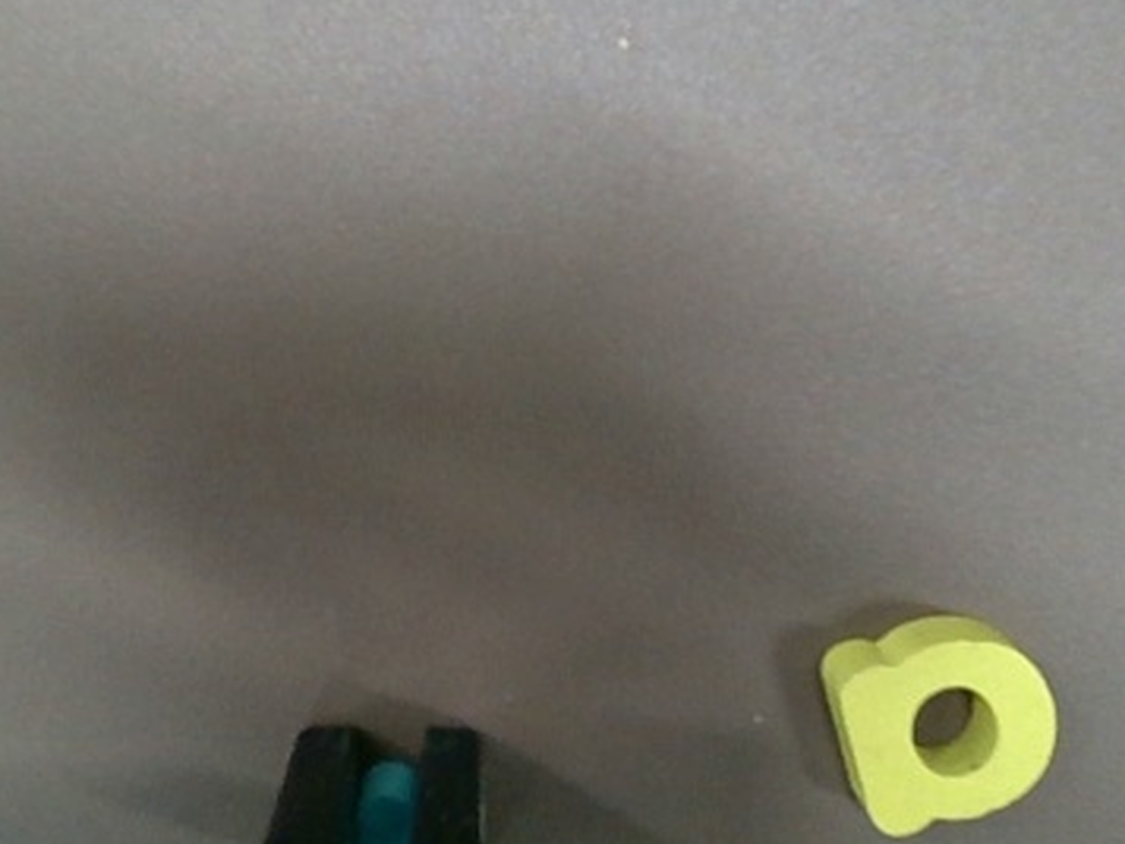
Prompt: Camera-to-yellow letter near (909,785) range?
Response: 6.0 inches

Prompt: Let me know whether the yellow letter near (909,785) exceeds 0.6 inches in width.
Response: yep

